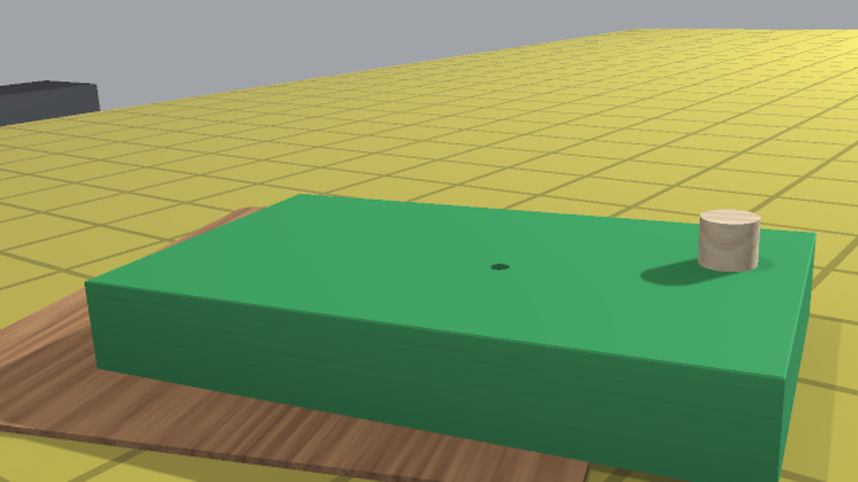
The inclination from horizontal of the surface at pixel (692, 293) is 0°.
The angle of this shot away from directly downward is 74°.
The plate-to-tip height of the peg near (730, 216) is 15 mm.
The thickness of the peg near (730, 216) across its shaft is 18 mm.
